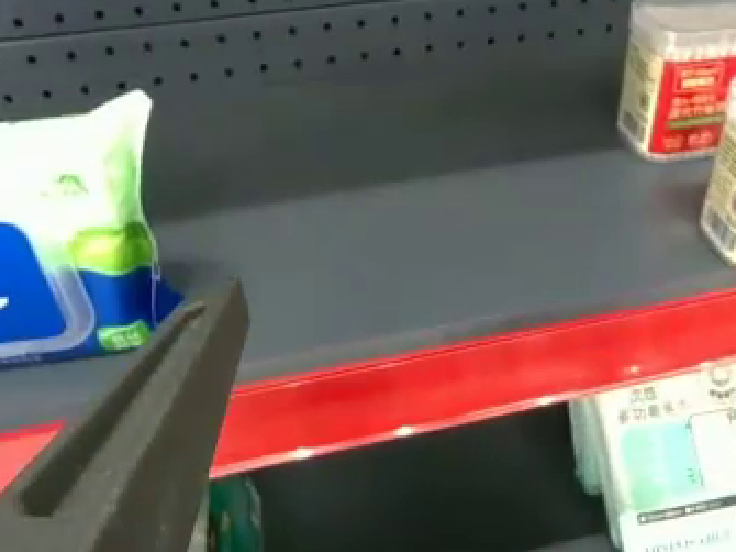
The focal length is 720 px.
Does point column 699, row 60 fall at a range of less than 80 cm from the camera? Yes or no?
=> yes
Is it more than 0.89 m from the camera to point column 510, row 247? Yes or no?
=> no
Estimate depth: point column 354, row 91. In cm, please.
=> 53.8
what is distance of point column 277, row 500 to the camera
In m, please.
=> 0.736
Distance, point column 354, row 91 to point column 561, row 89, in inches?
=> 5.8
